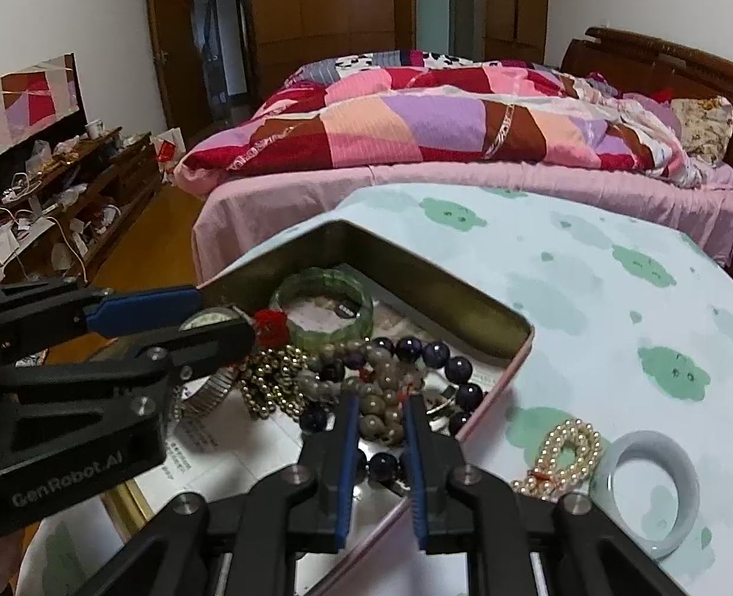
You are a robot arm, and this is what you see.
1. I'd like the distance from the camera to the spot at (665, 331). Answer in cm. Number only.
20.4
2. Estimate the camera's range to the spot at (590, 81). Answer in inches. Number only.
60.9
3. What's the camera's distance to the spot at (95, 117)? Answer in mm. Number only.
1654
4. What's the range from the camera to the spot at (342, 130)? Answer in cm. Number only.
77.3
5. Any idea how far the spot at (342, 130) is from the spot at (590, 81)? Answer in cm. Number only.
182.1
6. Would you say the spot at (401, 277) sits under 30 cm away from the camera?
Yes
